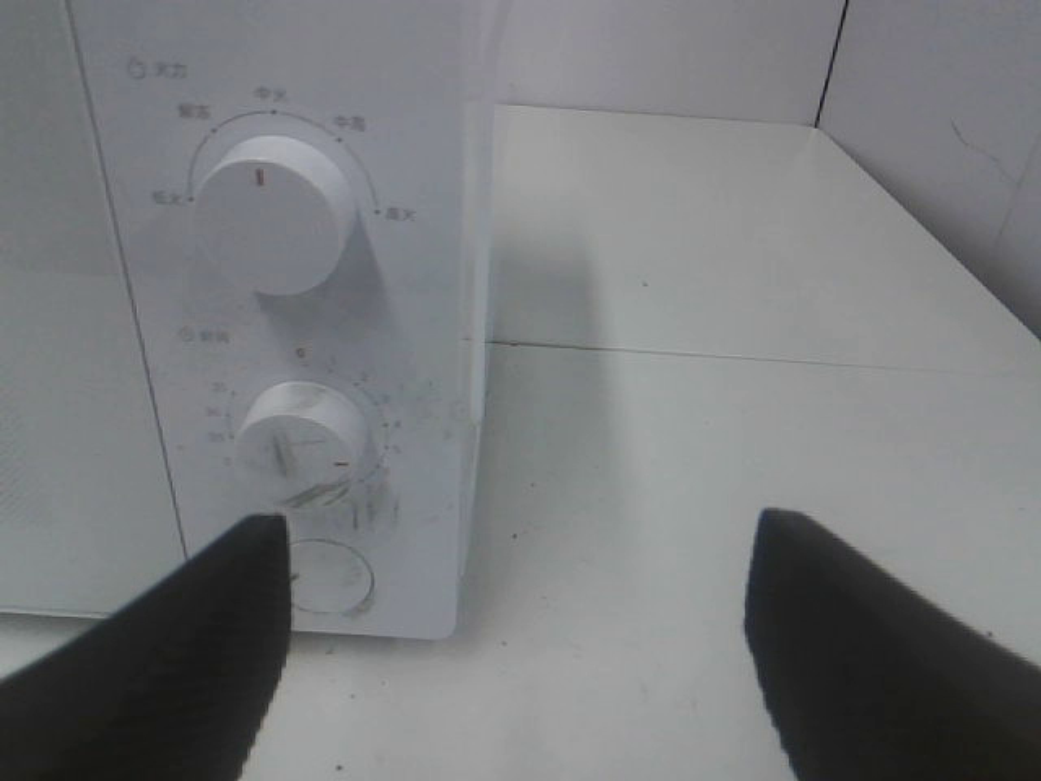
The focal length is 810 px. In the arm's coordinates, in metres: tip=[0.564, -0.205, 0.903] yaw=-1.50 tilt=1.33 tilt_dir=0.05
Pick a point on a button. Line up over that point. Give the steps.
Button: at (334, 573)
Going straight down, the gripper lands: below the image
Gap right in the image ≈ -0.050 m
Gap up in the image ≈ 0.111 m
Image right, in the arm's axes = (cos(yaw), sin(yaw)) = (cos(-1.50), sin(-1.50)) = (0.071, -0.997)
Image up, in the arm's axes = (-sin(yaw), cos(yaw)) = (0.997, 0.071)
Move = gap right · image right + gap up · image up = -0.050 · (0.071, -0.997) + 0.111 · (0.997, 0.071) = (0.107, 0.058) m
New position = tip + move = (0.564, -0.205) + (0.107, 0.058) = (0.671, -0.147) m
Length of the move = √(0.107² + 0.058²) = 0.122 m
Lined up before moving (within 0.02 m)? 0.122 ≥ 0.02, so no
